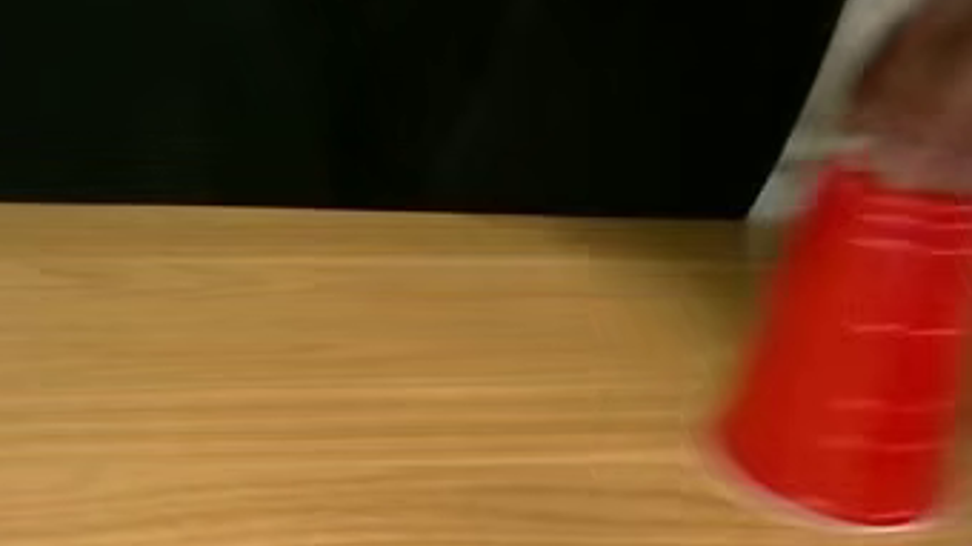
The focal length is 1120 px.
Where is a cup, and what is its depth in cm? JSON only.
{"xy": [836, 433], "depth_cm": 38.6}
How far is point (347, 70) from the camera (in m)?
0.607
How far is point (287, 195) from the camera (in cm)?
63.9
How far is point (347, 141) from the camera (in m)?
0.626
